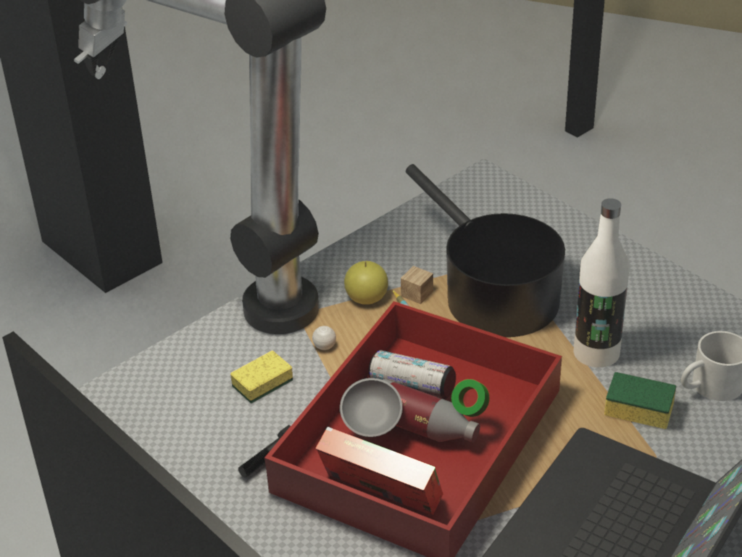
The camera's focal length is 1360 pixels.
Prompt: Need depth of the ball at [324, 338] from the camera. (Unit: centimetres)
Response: 225 centimeters.

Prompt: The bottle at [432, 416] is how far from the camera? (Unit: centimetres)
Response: 206 centimeters.

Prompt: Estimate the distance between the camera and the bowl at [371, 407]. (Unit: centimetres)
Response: 208 centimeters.

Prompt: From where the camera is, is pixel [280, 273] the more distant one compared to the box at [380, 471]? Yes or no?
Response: Yes.

